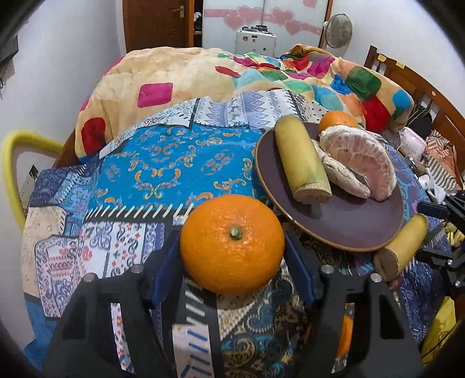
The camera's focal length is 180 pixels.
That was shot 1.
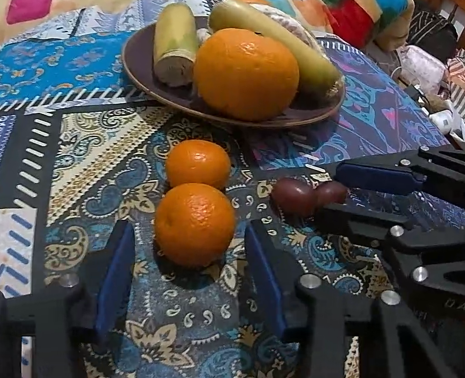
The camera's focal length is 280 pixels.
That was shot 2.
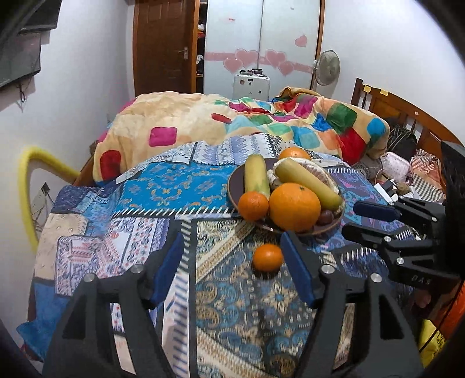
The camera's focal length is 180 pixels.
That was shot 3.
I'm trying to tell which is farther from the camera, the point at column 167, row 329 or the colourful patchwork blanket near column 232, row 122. colourful patchwork blanket near column 232, row 122
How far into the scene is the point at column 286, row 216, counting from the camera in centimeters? 19.3
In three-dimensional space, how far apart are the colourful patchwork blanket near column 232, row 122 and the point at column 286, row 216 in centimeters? 49.0
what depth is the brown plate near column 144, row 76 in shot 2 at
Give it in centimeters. 18.5
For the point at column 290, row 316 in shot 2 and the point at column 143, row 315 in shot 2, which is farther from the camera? point at column 143, row 315 in shot 2
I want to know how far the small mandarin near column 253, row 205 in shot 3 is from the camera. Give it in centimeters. 20.5
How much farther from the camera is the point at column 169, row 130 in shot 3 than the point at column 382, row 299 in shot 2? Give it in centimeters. 46.5
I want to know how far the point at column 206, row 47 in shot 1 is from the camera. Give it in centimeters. 141.3
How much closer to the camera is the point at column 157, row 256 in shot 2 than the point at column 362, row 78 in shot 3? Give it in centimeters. 100.8
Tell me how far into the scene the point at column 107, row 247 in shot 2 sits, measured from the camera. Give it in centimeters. 9.3
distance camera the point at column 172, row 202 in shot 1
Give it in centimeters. 16.1
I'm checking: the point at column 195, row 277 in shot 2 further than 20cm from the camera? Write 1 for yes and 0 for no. 0
